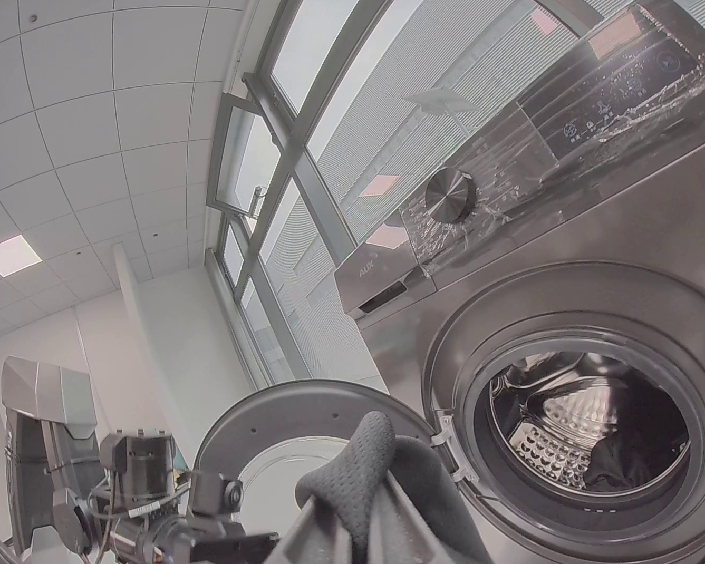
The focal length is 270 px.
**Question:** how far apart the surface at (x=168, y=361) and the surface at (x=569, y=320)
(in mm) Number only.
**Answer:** 4345

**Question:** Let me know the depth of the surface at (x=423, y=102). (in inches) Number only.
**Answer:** 42.8

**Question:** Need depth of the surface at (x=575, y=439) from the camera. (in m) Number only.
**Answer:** 0.411

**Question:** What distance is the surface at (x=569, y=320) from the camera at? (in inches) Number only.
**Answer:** 8.7

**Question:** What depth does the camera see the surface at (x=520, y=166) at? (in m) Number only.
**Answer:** 0.214

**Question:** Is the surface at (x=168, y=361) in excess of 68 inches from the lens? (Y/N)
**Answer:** Y

